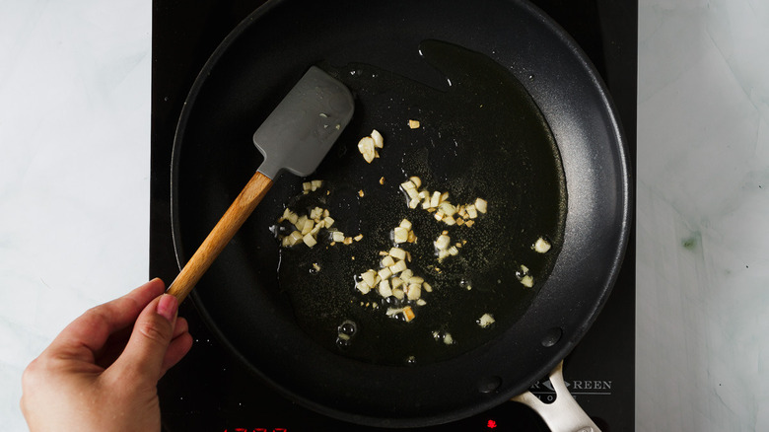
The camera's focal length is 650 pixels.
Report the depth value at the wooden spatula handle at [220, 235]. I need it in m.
0.420m
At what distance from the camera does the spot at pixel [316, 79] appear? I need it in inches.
17.9in
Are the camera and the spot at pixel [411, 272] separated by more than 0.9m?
nope
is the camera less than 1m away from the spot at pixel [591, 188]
yep
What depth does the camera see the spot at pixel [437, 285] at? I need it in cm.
46.1cm
